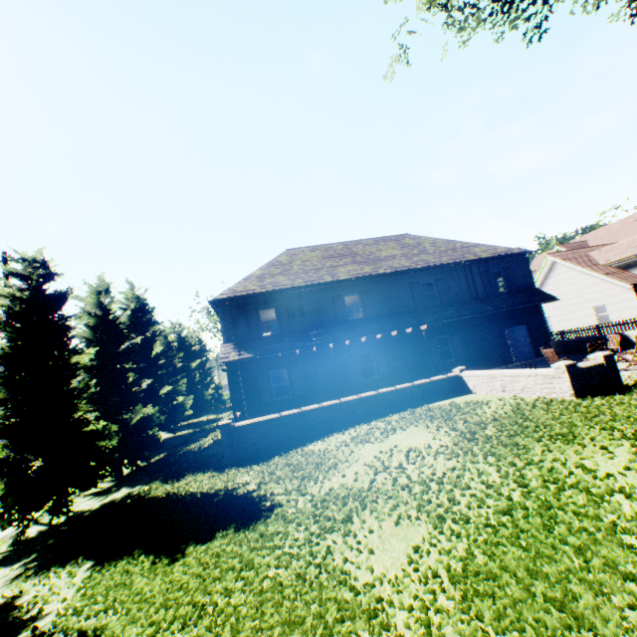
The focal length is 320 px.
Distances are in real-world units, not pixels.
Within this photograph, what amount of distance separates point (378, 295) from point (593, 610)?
17.1m

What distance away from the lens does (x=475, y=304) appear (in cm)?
1961

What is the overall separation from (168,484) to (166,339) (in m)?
19.1

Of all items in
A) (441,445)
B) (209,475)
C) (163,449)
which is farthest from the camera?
(163,449)

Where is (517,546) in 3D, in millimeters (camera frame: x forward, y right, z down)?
(3697, 2305, 2652)

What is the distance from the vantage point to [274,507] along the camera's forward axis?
7086 millimetres

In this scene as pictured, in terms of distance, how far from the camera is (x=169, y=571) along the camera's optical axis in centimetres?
571

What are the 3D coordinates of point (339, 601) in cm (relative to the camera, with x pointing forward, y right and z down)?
(367, 25, 327)

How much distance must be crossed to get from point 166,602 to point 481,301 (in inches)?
798

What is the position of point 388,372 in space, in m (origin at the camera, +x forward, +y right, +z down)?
(18.44, 4.06, 3.14)

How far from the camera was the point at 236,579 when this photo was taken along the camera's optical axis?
15.9 ft

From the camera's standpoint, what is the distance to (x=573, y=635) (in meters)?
2.55

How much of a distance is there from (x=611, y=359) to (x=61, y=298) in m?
19.2

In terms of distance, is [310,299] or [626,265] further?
[626,265]

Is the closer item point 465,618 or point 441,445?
point 465,618

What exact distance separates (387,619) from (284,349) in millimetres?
13517

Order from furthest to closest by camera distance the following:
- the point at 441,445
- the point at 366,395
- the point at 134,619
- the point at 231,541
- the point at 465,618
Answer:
the point at 366,395
the point at 441,445
the point at 231,541
the point at 134,619
the point at 465,618

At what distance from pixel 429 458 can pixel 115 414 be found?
16297mm

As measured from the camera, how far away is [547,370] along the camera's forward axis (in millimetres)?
9477

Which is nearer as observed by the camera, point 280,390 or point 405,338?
point 405,338

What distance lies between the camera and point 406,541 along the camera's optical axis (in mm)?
4461

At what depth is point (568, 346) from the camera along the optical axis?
19.3 m

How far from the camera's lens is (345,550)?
15.4 ft
